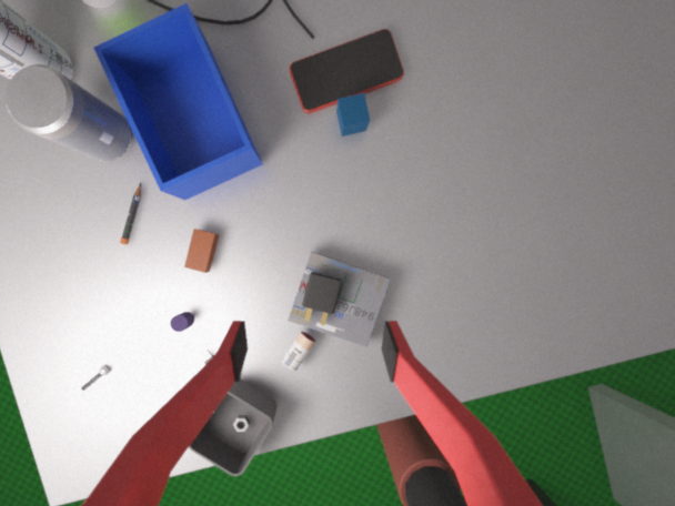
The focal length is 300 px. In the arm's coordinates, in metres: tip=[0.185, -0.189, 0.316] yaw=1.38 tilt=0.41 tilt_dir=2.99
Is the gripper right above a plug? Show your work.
Plug: pixel (321, 295)
Where the gripper would land: (318, 288)
Error right in the picture ≈ 0.004 m
Error up in the picture ≈ -0.010 m
Picture right, in the arm's axes = (cos(yaw), sin(yaw)) = (cos(1.38), sin(1.38)) = (0.190, 0.982)
Picture up, in the arm's axes = (-sin(yaw), cos(yaw)) = (-0.982, 0.190)
Move = error right * picture right + error up * picture up = 0.004 * (0.190, 0.982) + (-0.010) * (-0.982, 0.190) = (0.011, 0.002) m
Goal = tip + move = (0.185, -0.189) + (0.011, 0.002) = (0.196, -0.187) m
Length of the move = sqrt(0.011^2 + 0.002^2) = 0.011 m
Lined up (within 0.02 m)? 0.011 < 0.02, so yes
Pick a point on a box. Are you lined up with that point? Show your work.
Box: pixel (351, 300)
Where the gripper would land: (318, 288)
Error right in the picture ≈ 0.045 m
Error up in the picture ≈ -0.019 m
Picture right, in the arm's axes = (cos(yaw), sin(yaw)) = (cos(1.38), sin(1.38)) = (0.190, 0.982)
Picture up, in the arm's axes = (-sin(yaw), cos(yaw)) = (-0.982, 0.190)
Move = error right * picture right + error up * picture up = 0.045 * (0.190, 0.982) + (-0.019) * (-0.982, 0.190) = (0.027, 0.041) m
Goal = tip + move = (0.185, -0.189) + (0.027, 0.041) = (0.212, -0.148) m
Length of the move = sqrt(0.027^2 + 0.041^2) = 0.049 m
Lined up (within 0.02 m)? 0.049 >= 0.02, so no
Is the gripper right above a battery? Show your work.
Battery: pixel (299, 351)
Where the gripper would land: (318, 288)
Error right in the picture ≈ -0.026 m
Error up in the picture ≈ -0.092 m
Picture right, in the arm's axes = (cos(yaw), sin(yaw)) = (cos(1.38), sin(1.38)) = (0.190, 0.982)
Picture up, in the arm's axes = (-sin(yaw), cos(yaw)) = (-0.982, 0.190)
Move = error right * picture right + error up * picture up = -0.026 * (0.190, 0.982) + (-0.092) * (-0.982, 0.190) = (0.085, -0.043) m
Goal = tip + move = (0.185, -0.189) + (0.085, -0.043) = (0.270, -0.232) m
Length of the move = sqrt(0.085^2 + (-0.043)^2) = 0.095 m
Lined up (within 0.02 m)? 0.095 >= 0.02, so no
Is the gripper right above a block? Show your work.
Block: pixel (201, 251)
Where the gripper would land: (318, 288)
Error right in the picture ≈ -0.164 m
Error up in the picture ≈ 0.048 m
Picture right, in the arm's axes = (cos(yaw), sin(yaw)) = (cos(1.38), sin(1.38)) = (0.190, 0.982)
Picture up, in the arm's axes = (-sin(yaw), cos(yaw)) = (-0.982, 0.190)
Move = error right * picture right + error up * picture up = -0.164 * (0.190, 0.982) + 0.048 * (-0.982, 0.190) = (-0.078, -0.152) m
Goal = tip + move = (0.185, -0.189) + (-0.078, -0.152) = (0.107, -0.341) m
Length of the move = sqrt((-0.078)^2 + (-0.152)^2) = 0.171 m
Lined up (within 0.02 m)? 0.171 >= 0.02, so no
